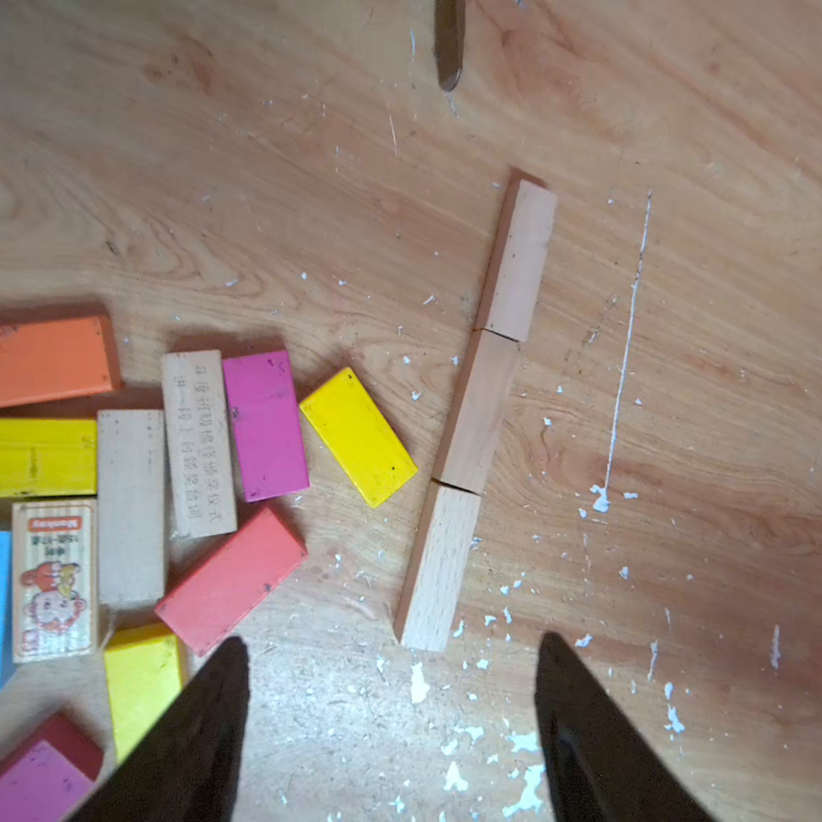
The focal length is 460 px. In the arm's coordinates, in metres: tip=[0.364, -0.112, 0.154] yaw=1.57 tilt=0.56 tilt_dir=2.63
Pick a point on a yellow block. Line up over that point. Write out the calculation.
Yellow block: pixel (358, 436)
Going straight down, the gripper lands at: (310, 510)
Error right in the picture ≈ 0.021 m
Error up in the picture ≈ 0.034 m
Picture right, in the arm's axes = (cos(yaw), sin(yaw)) = (cos(1.57), sin(1.57)) = (0.001, 1.000)
Picture up, in the arm's axes = (-sin(yaw), cos(yaw)) = (-1.000, 0.001)
Move = error right × picture right + error up × picture up = 0.021 × (0.001, 1.000) + 0.034 × (-1.000, 0.001) = (-0.034, 0.021) m
Target = tip + move = (0.364, -0.112) + (-0.034, 0.021) = (0.330, -0.091) m
Length of the move = √((-0.034)² + 0.021²) = 0.040 m
Lined up before the move (within 0.02 m)? 0.040 ≥ 0.02, so no
